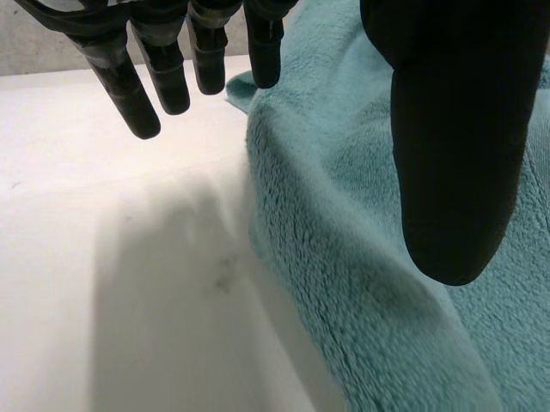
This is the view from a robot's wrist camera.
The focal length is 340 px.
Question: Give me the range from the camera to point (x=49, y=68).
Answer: 63.3 centimetres

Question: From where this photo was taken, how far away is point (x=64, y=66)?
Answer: 64.1 centimetres

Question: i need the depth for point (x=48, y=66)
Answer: 63.1 centimetres

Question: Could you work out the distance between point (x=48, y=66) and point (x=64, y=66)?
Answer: 2.5 centimetres

